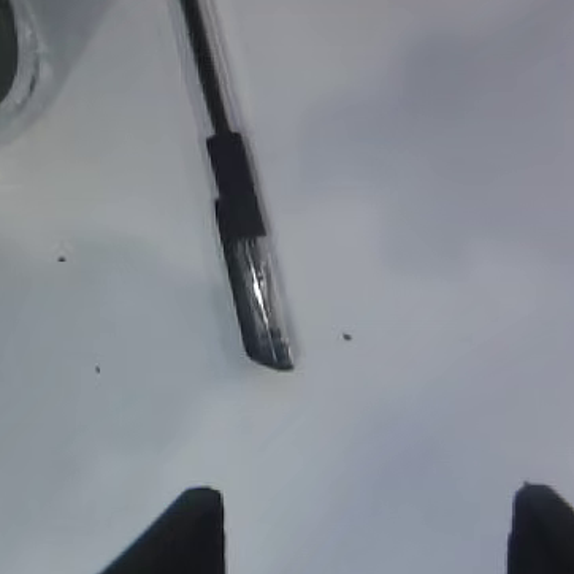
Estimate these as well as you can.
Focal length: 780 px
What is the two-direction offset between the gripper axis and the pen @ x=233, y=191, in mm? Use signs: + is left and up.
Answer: [36, 33]
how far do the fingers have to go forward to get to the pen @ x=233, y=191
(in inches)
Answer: 4.6
